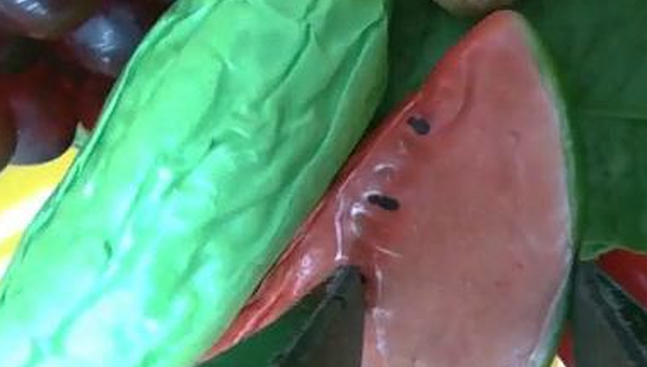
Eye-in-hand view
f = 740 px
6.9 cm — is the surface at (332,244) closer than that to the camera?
No
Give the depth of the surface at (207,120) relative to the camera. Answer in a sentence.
The surface at (207,120) lies at roughly 11.9 cm from the camera.
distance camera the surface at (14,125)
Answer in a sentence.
In this image, the depth of the surface at (14,125) is roughly 14.7 cm.
